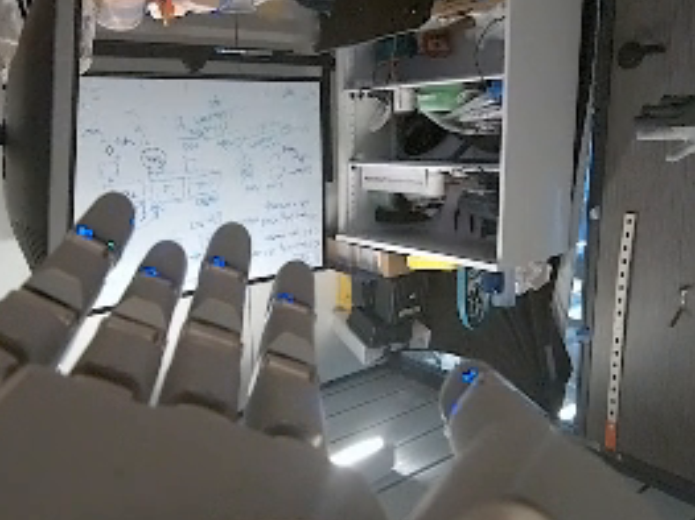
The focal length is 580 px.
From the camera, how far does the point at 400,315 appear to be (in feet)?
9.024

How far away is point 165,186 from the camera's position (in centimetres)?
210.2

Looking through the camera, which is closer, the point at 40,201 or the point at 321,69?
the point at 40,201

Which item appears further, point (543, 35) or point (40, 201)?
point (543, 35)

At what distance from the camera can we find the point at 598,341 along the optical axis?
8.095 ft

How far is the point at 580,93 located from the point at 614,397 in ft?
3.719

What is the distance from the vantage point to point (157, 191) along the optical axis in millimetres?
2088

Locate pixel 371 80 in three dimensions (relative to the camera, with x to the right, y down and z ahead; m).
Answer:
(0.095, -0.731, 2.593)

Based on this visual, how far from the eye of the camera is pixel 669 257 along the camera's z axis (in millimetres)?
2181

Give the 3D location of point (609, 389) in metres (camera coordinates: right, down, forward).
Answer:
(1.059, 0.491, 2.460)

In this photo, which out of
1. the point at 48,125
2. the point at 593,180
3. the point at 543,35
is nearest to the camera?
the point at 48,125

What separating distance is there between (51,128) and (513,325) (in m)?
2.189

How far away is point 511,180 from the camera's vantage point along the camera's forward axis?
2.127 metres

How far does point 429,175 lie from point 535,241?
0.491 metres

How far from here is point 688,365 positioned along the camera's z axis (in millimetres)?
2182

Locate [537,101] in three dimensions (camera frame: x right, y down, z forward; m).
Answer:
(0.679, -0.529, 2.168)

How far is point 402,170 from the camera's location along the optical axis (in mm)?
2526

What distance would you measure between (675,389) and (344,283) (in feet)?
4.690

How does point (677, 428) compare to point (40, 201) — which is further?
point (677, 428)

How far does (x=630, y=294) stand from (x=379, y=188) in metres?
1.092

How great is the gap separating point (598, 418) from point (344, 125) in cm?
158.5

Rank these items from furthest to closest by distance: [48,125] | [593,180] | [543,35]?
[593,180]
[543,35]
[48,125]

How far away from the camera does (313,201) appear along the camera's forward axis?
2.522 m
